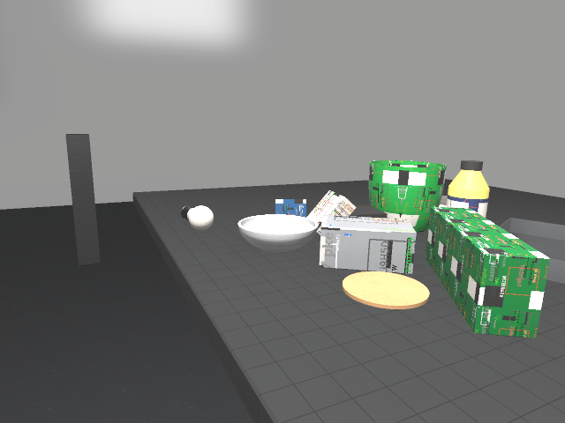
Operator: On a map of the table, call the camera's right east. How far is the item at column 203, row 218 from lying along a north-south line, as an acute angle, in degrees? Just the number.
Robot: 40
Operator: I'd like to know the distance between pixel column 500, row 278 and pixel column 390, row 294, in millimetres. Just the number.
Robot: 112
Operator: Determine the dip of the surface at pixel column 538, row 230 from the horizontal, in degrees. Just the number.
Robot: 90
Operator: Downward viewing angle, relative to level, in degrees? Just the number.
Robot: 12
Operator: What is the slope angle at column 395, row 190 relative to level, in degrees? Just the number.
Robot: 86
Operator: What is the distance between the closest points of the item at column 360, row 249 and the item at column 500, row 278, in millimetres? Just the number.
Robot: 28
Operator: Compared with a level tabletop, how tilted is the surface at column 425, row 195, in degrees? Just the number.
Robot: 85
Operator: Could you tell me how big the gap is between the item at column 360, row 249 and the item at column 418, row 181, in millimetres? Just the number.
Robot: 120
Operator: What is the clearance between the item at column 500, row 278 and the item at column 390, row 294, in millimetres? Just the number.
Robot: 22
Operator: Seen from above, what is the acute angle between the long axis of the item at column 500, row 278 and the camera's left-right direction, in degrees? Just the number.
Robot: 82
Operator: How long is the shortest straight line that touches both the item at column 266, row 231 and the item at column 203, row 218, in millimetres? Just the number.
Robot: 78
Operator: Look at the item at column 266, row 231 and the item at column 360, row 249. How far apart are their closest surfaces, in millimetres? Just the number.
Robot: 9
